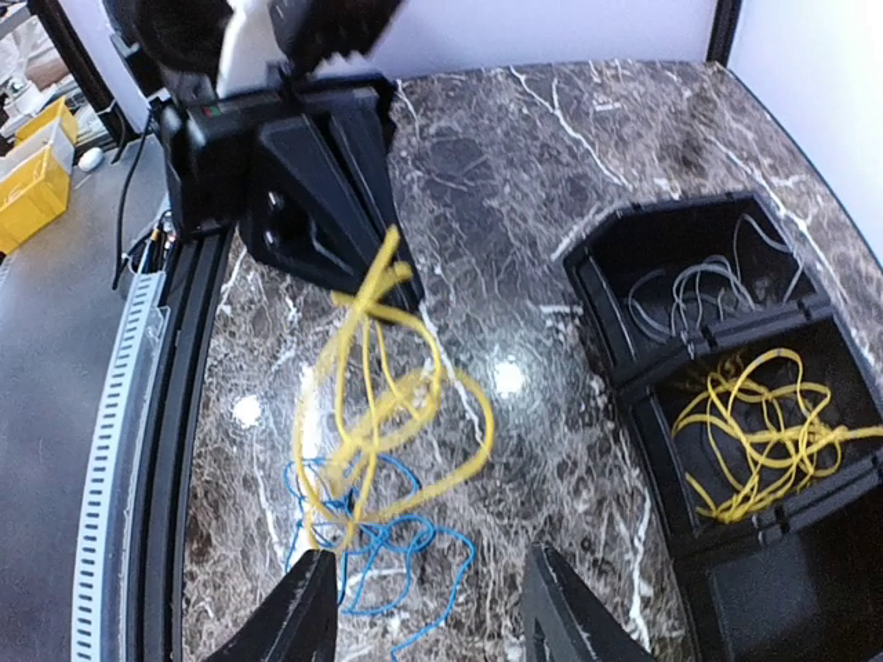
The small glare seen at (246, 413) right or left of gripper?
=> left
Someone wants to drag the black tray seen at (664, 237) to the small glare. Do they drag it right or left in the picture?
=> left
Moving the gripper 200 millimetres ahead, are its fingertips carried past the small glare?
=> no
Will the fingertips stop short of the black tray seen at (664, 237) if the gripper is pushed forward 480 millimetres?
=> no
